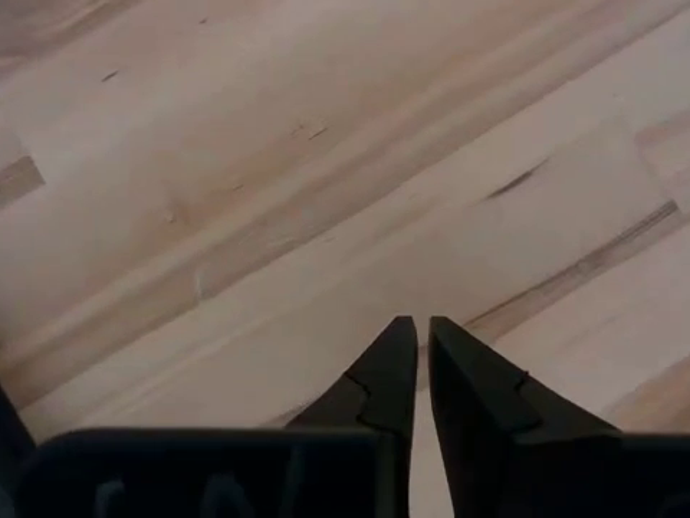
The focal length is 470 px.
Between the point at (269,203) and the point at (430,298), what's the distance? Report lengths in mm. Number only.
71
Find the depth of the point at (269,203). Report lengths in mm. Number only.
180
How far apart, point to point, are the point at (132,235) and the point at (220,216)? Report lengths in mm. Number only.
34
Please tell me the depth of the point at (430,298) as seen from the camera. Report lengths in mm. Number only.
174
Tell me the distance from the viewpoint to the point at (607,228). Report lengths in mm. Number only.
169
